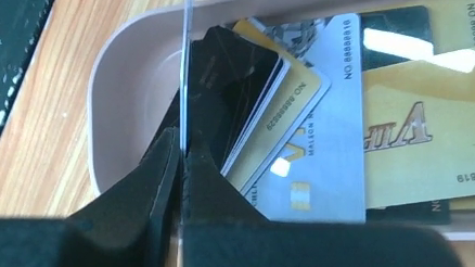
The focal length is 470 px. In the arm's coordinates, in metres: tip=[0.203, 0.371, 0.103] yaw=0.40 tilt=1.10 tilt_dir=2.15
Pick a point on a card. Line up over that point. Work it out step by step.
Card: pixel (453, 142)
Going straight down, the gripper lands at: (224, 149)
Offset right in the picture: about 0.087 m
Offset up in the picture: about 0.002 m
Picture right, in the arm's axes = (cos(yaw), sin(yaw)) = (cos(0.40), sin(0.40)) = (0.921, 0.389)
Picture up, in the arm's axes = (-sin(yaw), cos(yaw)) = (-0.389, 0.921)
Move = offset right * picture right + offset up * picture up = 0.087 * (0.921, 0.389) + 0.002 * (-0.389, 0.921) = (0.079, 0.036) m
New position = tip + move = (0.203, 0.371) + (0.079, 0.036) = (0.282, 0.407) m
Length of the move = sqrt(0.079^2 + 0.036^2) = 0.087 m
Lined up to begin with (within 0.02 m)? 0.087 >= 0.02, so no
